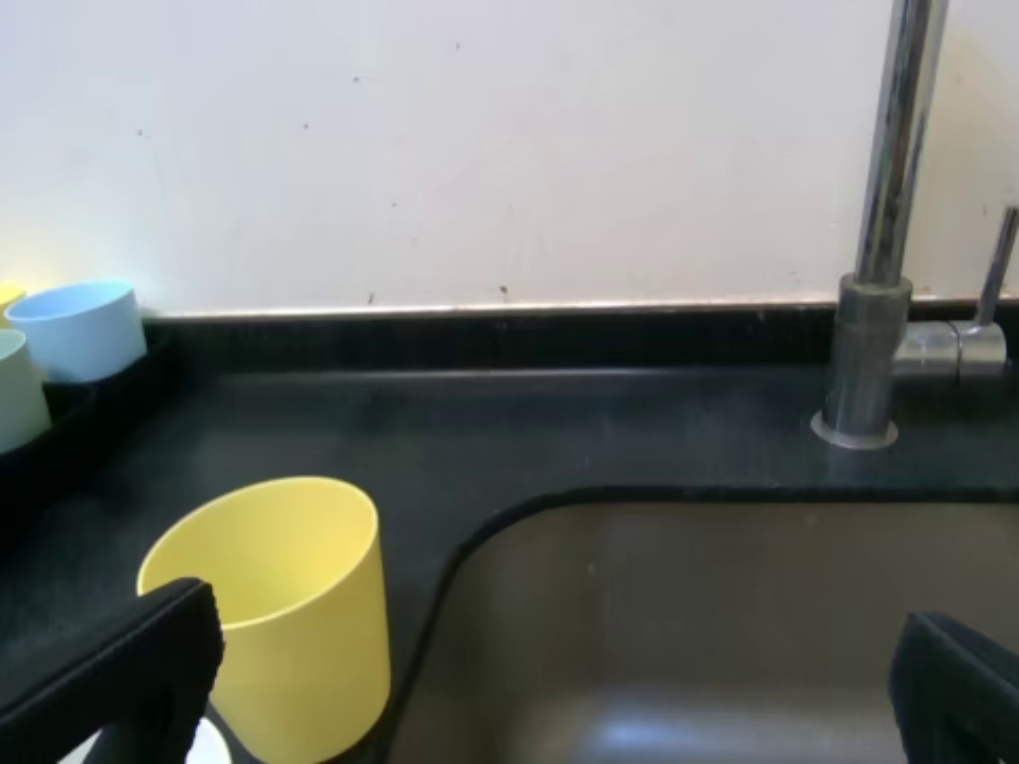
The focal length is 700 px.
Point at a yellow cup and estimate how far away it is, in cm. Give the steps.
Pixel: (277, 542)
Opposite edges: (221, 497), (372, 720)
Apparent size = √((372 − 221)² + (720 − 497)²) = 269 px
Actual size ≈ 9.9 cm
Depth = focal length × actual size ÷ apparent size = 700 × 9.9 ÷ 269 = 25.8 cm
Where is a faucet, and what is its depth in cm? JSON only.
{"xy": [886, 349], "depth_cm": 37.5}
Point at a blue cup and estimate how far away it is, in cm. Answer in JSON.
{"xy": [79, 321], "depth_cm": 45.0}
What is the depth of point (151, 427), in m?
0.484
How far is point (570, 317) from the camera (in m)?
0.494
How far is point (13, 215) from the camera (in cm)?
51.1
